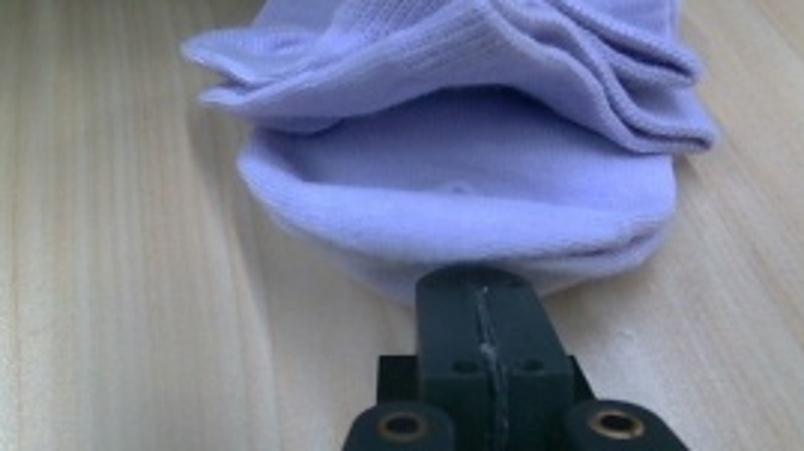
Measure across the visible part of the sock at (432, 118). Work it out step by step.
Physical span ≈ 8.0 cm
Endpoints: (240, 167), (692, 52)
Span in the image = √((692 - 240)² + (167 - 52)²) = 466 px
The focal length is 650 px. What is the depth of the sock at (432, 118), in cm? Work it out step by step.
Depth = focal length · physical span / span in the image = 650 · 8.0 / 466 = 11.2 cm
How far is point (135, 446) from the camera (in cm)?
11.0
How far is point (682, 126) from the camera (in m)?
0.11
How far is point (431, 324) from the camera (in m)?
0.08
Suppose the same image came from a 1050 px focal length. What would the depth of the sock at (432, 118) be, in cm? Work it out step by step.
Depth = focal length · physical span / span in the image = 1050 · 8.0 / 466 = 18.0 cm
